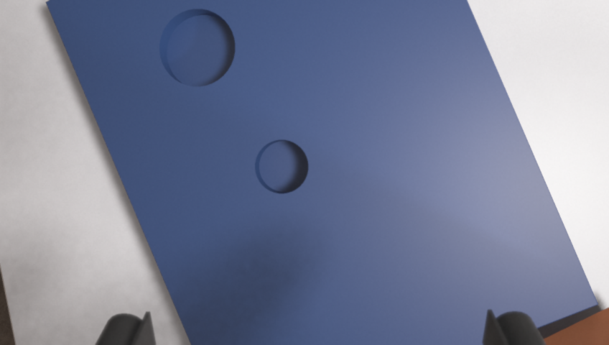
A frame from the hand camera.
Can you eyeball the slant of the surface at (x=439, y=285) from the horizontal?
0°
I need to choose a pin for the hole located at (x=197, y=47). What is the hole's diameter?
3.2 cm
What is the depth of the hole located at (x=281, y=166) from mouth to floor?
1.1 cm
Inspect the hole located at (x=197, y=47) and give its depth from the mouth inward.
0.9 cm
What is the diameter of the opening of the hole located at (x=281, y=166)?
2.2 cm
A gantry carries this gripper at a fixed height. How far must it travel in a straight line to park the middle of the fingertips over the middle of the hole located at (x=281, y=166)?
4.0 cm
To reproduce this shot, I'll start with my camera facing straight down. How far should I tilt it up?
4°
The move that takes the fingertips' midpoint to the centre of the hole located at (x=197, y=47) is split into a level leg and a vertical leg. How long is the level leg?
10.0 cm
